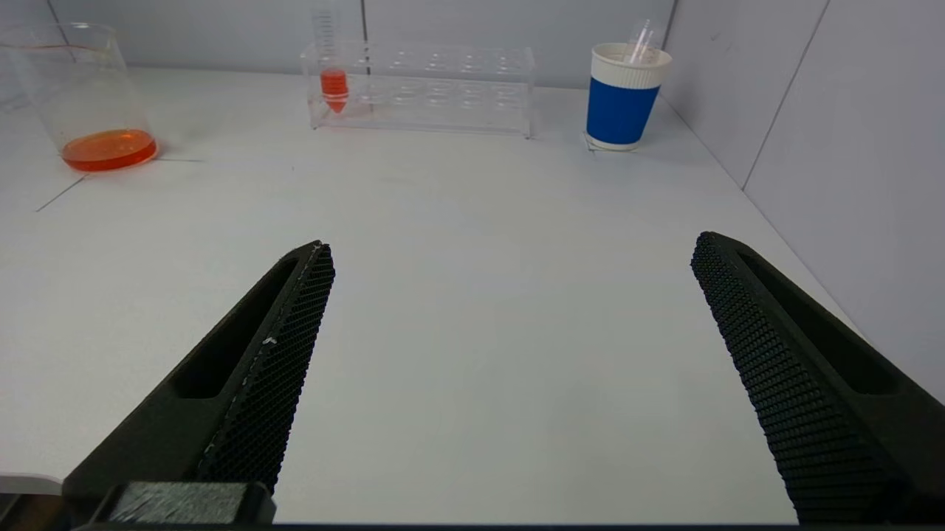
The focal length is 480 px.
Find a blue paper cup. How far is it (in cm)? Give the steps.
Position in the image: (624, 83)
Endpoints: (589, 94), (654, 99)
Apparent size = √((654 - 589)² + (99 - 94)²) = 65 px
Physical size ≈ 6.3 cm
Distance from the camera = focal length × physical size / apparent size = 480 × 6.3 / 65 = 46.5 cm
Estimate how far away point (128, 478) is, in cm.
6.5
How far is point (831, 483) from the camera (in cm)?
7.5
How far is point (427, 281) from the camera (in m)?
0.327
